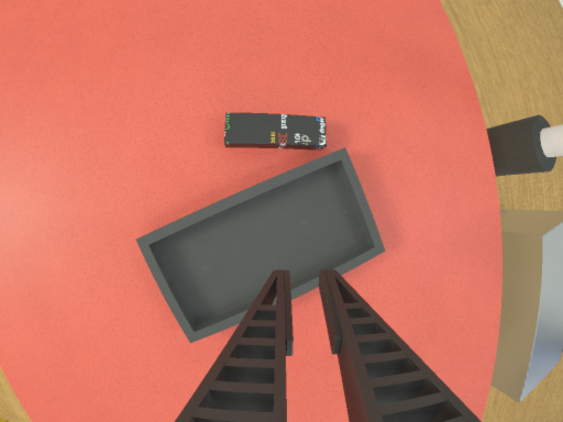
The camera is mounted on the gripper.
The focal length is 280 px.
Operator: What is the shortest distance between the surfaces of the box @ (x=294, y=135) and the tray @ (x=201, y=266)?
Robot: 6 mm
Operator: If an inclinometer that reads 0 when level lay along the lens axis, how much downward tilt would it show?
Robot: 81 deg
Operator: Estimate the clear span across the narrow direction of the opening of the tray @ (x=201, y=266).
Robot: 79 mm
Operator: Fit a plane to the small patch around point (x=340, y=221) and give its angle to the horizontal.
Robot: 0 deg
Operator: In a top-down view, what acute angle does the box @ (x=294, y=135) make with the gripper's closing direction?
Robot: 0 deg
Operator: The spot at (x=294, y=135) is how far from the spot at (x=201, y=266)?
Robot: 130 mm
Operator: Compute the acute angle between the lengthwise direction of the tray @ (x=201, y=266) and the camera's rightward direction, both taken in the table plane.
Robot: 24 deg
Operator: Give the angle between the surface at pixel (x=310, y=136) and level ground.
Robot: 0 deg
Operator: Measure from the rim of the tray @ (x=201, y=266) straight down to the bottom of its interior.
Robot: 14 mm
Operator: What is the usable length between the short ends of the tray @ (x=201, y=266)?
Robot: 167 mm
